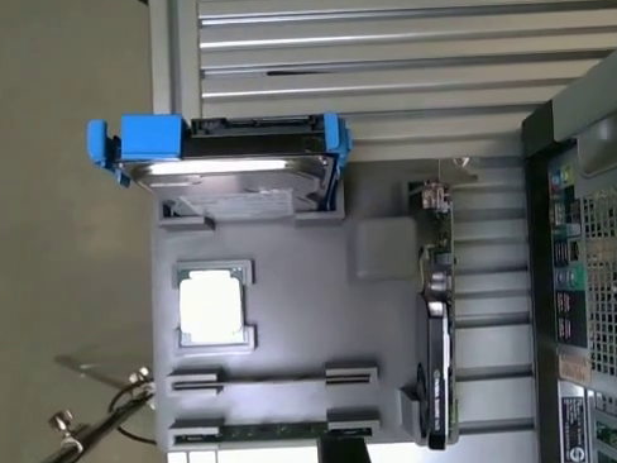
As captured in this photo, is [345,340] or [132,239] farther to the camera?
[132,239]

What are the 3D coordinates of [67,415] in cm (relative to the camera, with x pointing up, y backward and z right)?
(-20.6, -53.7, -27.0)

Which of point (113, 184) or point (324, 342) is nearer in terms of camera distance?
point (324, 342)

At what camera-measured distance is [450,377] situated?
28.4 cm

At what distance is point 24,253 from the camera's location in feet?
4.022

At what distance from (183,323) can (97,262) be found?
0.978m

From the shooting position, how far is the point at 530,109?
1.272 ft

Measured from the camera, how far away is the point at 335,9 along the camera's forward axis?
0.400 meters

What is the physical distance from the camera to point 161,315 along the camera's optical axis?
1.176ft

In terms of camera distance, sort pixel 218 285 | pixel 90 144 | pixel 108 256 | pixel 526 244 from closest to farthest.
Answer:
pixel 90 144 < pixel 218 285 < pixel 526 244 < pixel 108 256

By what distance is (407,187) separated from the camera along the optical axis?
1.105 ft

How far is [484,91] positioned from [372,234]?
222 mm

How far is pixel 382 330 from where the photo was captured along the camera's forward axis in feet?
1.180

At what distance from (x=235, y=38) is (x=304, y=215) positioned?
0.162m

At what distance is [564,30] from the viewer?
395 mm

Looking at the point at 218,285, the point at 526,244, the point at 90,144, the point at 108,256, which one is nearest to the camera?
the point at 90,144

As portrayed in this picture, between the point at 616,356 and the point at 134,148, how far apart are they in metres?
0.284

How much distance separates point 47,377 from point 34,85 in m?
0.740

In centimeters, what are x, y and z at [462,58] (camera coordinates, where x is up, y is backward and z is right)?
(13.3, -39.5, 11.9)

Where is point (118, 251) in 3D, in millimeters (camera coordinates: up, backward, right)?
(-49, -1225, -472)

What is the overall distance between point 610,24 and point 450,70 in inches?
5.05

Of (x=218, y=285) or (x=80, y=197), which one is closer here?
(x=218, y=285)

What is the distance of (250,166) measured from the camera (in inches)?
8.86
